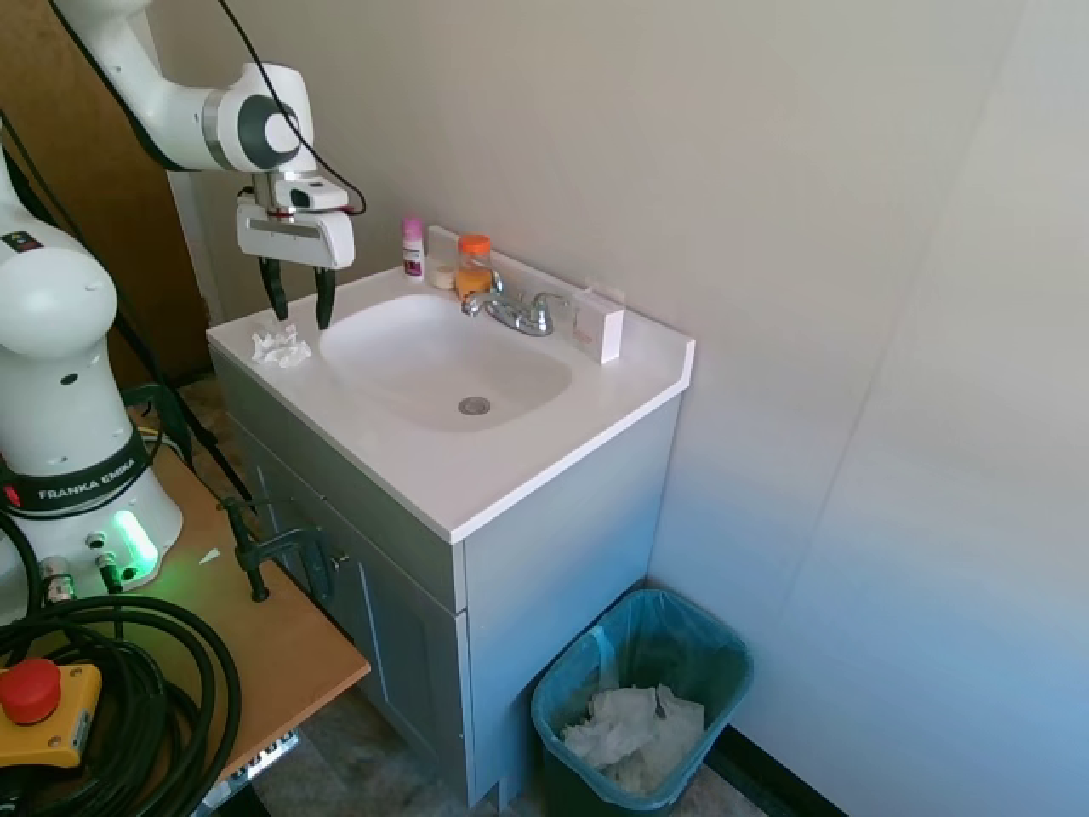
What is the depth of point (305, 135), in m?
0.895
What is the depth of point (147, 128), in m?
0.796
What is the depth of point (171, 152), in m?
0.813
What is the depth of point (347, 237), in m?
0.929
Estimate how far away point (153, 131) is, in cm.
79.8
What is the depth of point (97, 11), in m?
0.638
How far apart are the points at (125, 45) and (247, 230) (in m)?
0.290
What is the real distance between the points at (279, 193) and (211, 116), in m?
0.130
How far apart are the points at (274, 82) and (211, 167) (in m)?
0.134
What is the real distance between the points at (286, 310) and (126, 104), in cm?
34.1
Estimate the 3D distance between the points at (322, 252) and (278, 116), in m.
0.180
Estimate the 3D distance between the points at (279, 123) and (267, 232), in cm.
18.8
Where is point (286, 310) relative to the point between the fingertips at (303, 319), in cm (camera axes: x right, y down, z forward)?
-3.3, -1.6, 1.9
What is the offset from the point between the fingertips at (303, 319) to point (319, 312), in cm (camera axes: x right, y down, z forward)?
3.6, -0.5, -3.7
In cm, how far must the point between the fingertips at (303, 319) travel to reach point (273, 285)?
6.6
